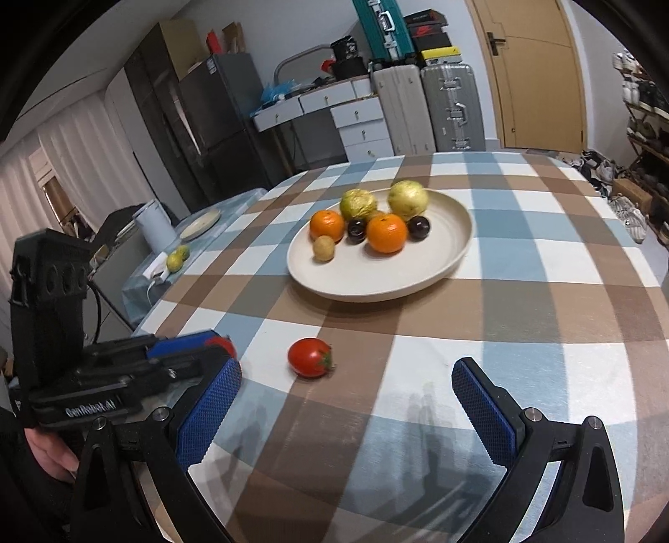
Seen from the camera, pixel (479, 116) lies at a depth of 50.3 in.
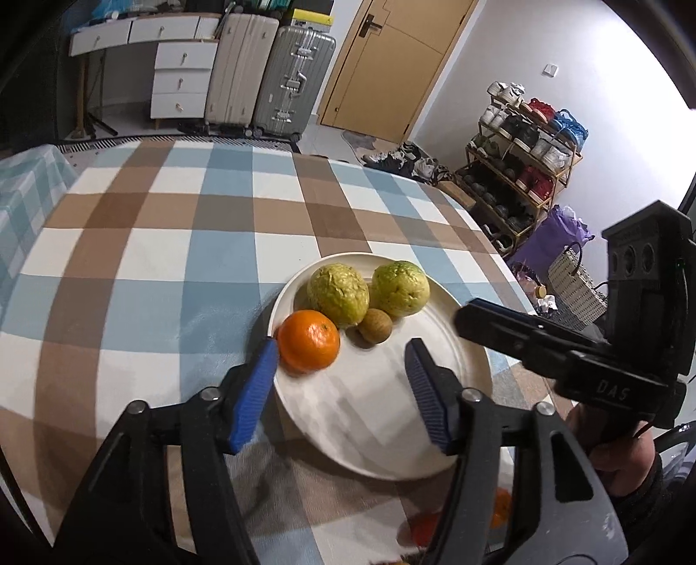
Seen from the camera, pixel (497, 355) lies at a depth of 10.6 in.
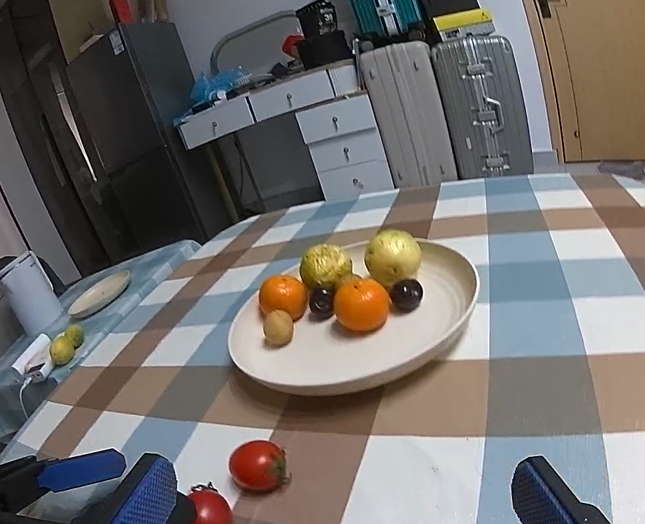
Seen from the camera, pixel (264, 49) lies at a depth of 88.1 in.
